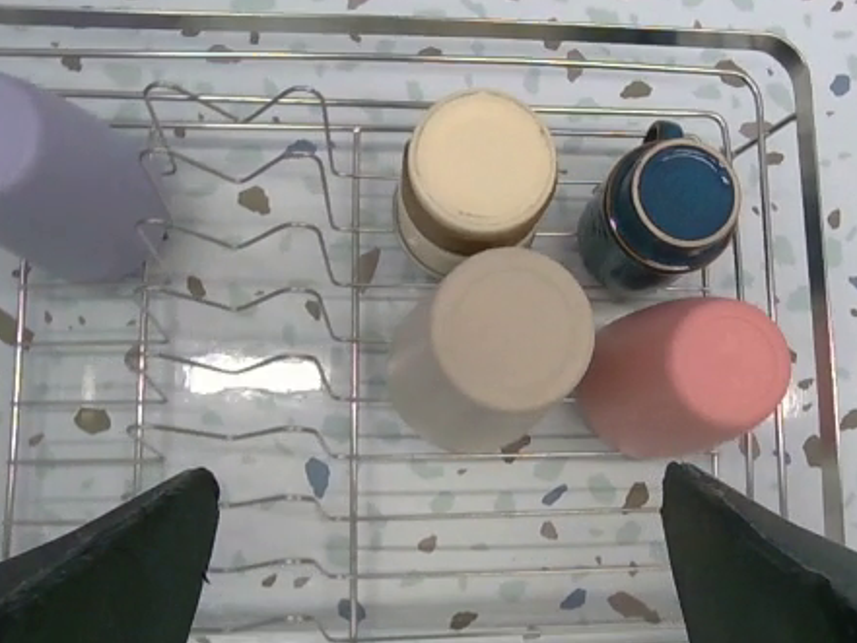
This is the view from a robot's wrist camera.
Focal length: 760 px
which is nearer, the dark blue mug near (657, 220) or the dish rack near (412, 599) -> the dark blue mug
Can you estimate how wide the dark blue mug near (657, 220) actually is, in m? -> 0.06 m
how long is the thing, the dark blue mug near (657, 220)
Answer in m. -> 0.09 m
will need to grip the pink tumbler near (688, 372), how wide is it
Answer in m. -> 0.06 m
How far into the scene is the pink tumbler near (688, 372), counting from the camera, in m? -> 0.30 m
